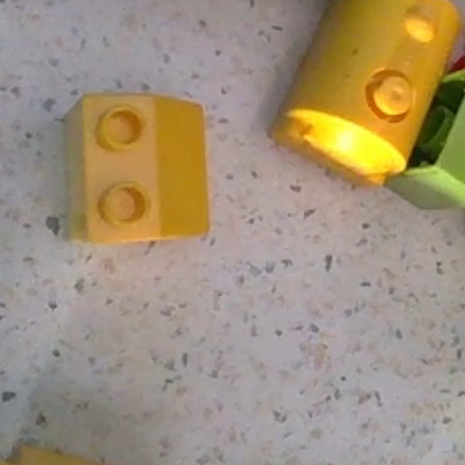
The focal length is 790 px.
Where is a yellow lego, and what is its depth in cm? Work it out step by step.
Location: (135, 168)
Edge pixels: (135, 92), (138, 241)
Span in pixels = √((138 − 135)² + (241 − 92)²) = 149 px
True span ≈ 3.2 cm
Distance from the camera = focal length × true span / span in pixels = 790 × 3.2 / 149 = 17.0 cm
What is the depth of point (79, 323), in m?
0.186
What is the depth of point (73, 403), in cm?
18.3
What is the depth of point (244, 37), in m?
0.212
